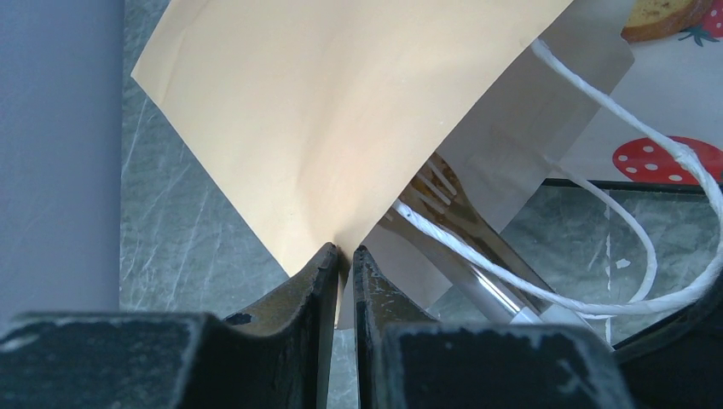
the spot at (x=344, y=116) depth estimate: 15 centimeters.
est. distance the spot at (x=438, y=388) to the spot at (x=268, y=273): 36 centimeters.
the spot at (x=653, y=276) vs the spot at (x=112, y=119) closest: The spot at (x=653, y=276).
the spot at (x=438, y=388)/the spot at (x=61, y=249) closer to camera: The spot at (x=438, y=388).
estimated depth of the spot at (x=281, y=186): 17 centimeters.
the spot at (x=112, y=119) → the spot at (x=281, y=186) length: 39 centimeters.
